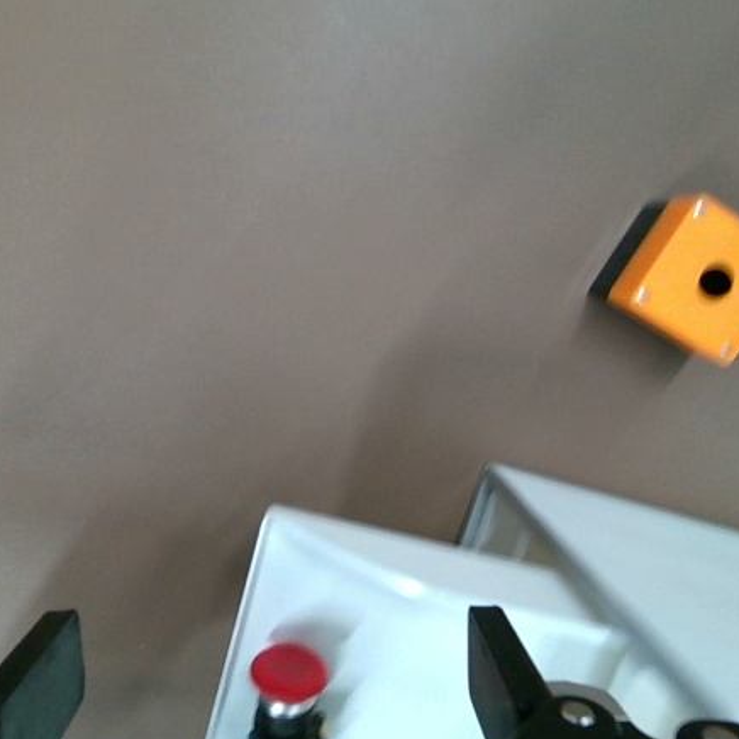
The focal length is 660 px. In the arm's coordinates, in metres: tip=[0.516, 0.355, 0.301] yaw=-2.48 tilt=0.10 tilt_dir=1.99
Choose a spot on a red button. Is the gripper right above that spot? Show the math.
Red button: pixel (288, 673)
Where the gripper would land: (307, 375)
Gap right in the image ≈ -0.006 m
Gap up in the image ≈ -0.111 m
Image right, in the arm's axes = (cos(yaw), sin(yaw)) = (cos(-2.48), sin(-2.48)) = (-0.789, -0.614)
Image up, in the arm's axes = (-sin(yaw), cos(yaw)) = (0.614, -0.789)
Move = gap right × image right + gap up × image up = -0.006 × (-0.789, -0.614) + (-0.111) × (0.614, -0.789) = (-0.063, 0.091) m
New position = tip + move = (0.516, 0.355) + (-0.063, 0.091) = (0.453, 0.446) m
Length of the move = √((-0.063)² + 0.091²) = 0.111 m
Lined up (within 0.02 m)? 0.111 ≥ 0.02, so no
